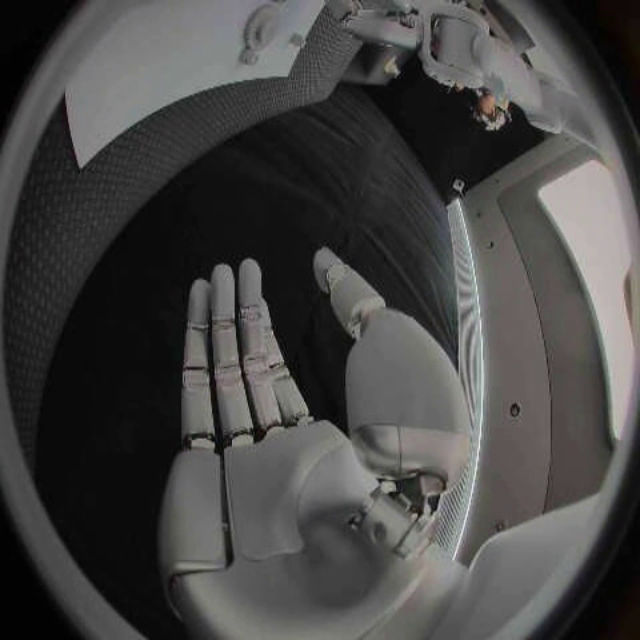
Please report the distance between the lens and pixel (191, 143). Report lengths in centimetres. Around 18.0 cm
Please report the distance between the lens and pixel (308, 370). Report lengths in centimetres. Around 60.1 cm
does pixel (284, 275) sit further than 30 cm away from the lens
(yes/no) Yes
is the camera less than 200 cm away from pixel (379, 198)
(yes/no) Yes
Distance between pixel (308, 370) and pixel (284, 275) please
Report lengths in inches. Around 11.0 in
